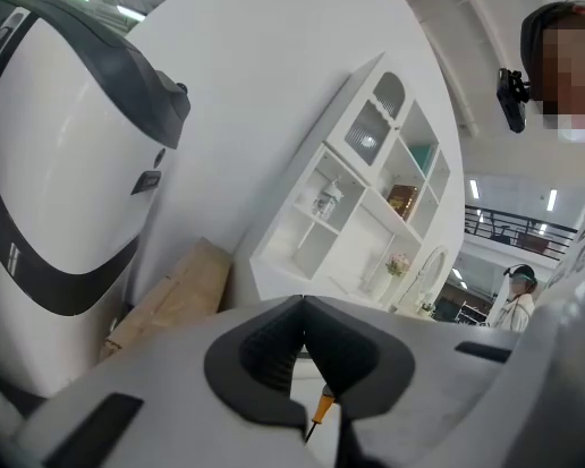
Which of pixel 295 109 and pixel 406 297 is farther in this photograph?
pixel 406 297

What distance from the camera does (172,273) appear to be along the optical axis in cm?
40.5

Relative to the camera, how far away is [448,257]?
187.6 cm

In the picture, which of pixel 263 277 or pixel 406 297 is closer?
pixel 263 277

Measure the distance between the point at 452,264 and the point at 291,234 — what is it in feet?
9.090

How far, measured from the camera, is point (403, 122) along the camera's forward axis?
664 millimetres

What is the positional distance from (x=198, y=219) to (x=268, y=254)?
1.163 feet

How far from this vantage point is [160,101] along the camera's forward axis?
22.6cm

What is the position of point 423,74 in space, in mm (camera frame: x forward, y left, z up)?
(905, -1190, 1428)

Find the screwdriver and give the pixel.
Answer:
(322, 410)

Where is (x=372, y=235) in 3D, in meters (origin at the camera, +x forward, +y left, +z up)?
(1.150, -0.568, -0.016)

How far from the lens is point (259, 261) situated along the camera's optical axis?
0.657 meters

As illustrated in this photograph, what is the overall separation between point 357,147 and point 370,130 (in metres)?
0.115

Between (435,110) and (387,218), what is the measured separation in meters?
1.322

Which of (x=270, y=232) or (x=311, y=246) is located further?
(x=311, y=246)

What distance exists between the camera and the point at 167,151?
0.379m

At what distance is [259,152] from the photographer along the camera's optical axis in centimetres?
73.2

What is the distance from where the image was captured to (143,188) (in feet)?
1.080
